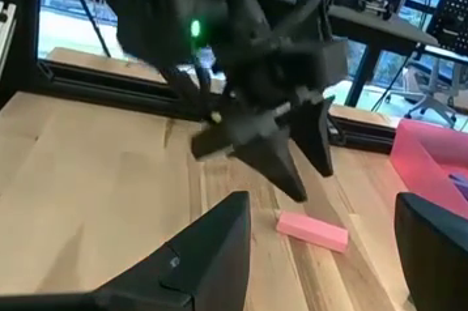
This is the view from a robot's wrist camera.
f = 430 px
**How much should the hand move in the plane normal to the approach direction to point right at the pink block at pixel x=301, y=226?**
4 mm to the left, 186 mm down.

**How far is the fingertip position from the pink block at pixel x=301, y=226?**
About 338 mm.

